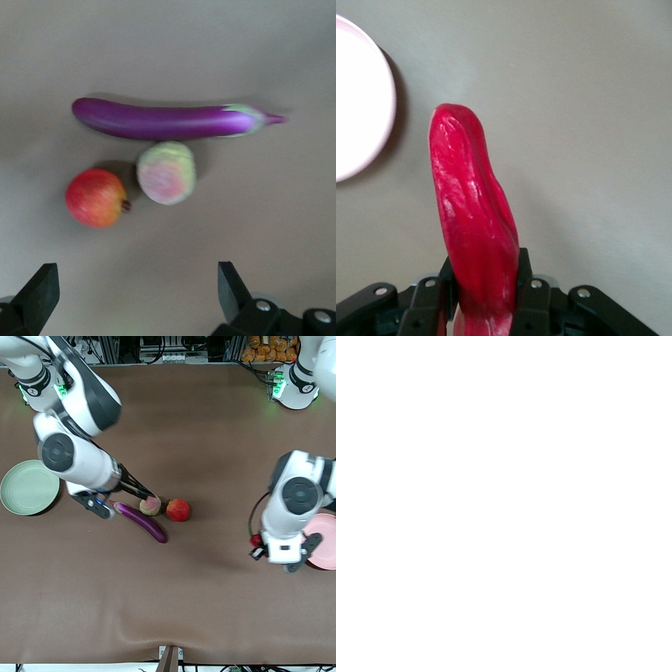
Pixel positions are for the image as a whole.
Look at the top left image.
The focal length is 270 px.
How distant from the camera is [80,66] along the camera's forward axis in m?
0.33

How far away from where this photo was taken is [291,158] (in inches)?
14.11

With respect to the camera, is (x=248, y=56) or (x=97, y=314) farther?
(x=97, y=314)

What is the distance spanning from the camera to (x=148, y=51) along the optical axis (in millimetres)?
316

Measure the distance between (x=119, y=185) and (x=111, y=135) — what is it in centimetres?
6.7

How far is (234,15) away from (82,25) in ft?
0.56

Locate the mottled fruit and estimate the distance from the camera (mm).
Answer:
(166, 173), 311 mm

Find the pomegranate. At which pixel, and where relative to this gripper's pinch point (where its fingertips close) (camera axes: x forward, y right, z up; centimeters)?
[96, 199], offset (16.9, -7.1, 2.2)

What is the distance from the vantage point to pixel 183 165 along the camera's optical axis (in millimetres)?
315

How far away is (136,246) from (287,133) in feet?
0.91

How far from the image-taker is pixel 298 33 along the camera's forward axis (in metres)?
0.30

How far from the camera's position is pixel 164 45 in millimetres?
312

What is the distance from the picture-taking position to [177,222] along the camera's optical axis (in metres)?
0.41

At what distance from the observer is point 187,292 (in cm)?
46.6

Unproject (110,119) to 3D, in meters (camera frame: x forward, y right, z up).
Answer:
(0.311, -0.067, 0.056)

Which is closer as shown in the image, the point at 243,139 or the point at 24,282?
the point at 243,139

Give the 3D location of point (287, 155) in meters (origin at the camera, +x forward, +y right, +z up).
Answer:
(0.357, 0.156, 0.016)

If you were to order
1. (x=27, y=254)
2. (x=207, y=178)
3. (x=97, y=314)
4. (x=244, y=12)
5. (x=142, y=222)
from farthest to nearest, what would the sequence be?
(x=97, y=314) → (x=27, y=254) → (x=142, y=222) → (x=207, y=178) → (x=244, y=12)

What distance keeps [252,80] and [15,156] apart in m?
0.33

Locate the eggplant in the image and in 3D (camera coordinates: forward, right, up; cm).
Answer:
(168, 121), at (31.4, 0.0, 5.4)
